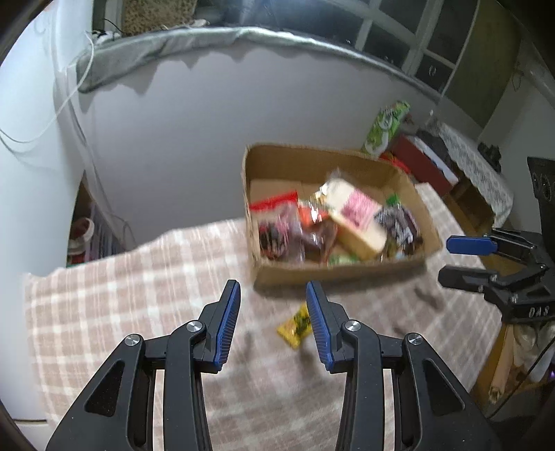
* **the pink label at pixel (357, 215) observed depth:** 24.6 cm.
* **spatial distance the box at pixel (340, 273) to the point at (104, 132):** 62.7 cm.
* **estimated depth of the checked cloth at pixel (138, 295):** 18.4 cm.
